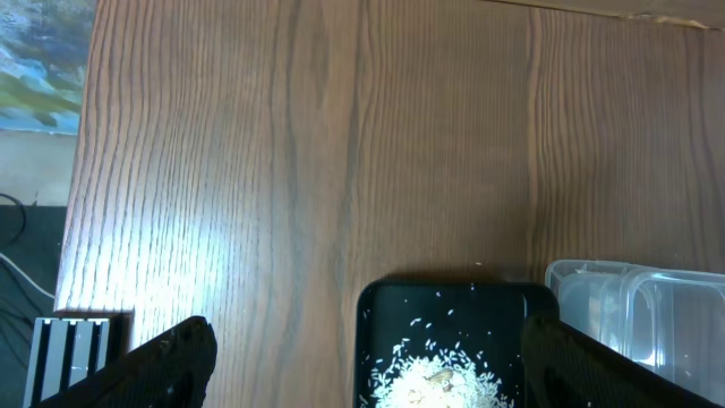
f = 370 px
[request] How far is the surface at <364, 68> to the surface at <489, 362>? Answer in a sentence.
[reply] The Euclidean distance from the surface at <364, 68> to the surface at <489, 362> measures 325 mm.
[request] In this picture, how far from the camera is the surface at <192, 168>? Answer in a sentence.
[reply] The camera is separated from the surface at <192, 168> by 356 mm.
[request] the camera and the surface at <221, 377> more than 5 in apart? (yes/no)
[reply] Yes.
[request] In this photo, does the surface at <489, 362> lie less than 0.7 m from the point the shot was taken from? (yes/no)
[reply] Yes.
